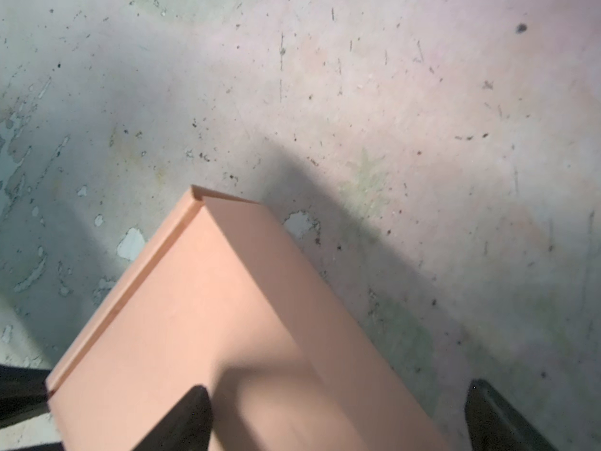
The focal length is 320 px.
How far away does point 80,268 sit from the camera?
0.677 ft

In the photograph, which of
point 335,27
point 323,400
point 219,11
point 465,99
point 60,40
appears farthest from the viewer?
point 60,40

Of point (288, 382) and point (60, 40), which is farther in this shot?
point (60, 40)

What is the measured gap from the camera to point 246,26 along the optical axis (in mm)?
158

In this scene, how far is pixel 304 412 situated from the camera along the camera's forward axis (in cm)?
8.9

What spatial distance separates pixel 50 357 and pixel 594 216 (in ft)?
0.919

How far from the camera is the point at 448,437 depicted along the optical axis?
109 millimetres

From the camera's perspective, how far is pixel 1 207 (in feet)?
0.822

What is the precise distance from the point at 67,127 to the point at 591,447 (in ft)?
0.963

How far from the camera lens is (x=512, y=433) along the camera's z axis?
0.070 m

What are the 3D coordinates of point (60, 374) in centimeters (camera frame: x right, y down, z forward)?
(-9.3, 5.4, 13.9)

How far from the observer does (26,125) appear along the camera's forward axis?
24.3 cm

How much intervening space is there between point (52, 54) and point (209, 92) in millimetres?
143

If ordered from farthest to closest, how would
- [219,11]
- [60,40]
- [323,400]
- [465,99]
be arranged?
[60,40], [219,11], [465,99], [323,400]

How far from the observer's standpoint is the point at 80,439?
0.436ft

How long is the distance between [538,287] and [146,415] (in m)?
0.135

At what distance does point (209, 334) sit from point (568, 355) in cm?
11.2

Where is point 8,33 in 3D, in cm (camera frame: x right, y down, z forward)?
(-21.3, -13.4, 26.1)

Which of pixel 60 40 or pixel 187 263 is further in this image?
pixel 60 40

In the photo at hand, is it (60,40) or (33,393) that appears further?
(60,40)

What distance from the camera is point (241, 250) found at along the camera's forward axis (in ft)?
0.348

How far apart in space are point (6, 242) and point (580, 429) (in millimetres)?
326

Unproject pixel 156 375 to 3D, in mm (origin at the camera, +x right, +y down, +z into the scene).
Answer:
(-47, 47, 115)
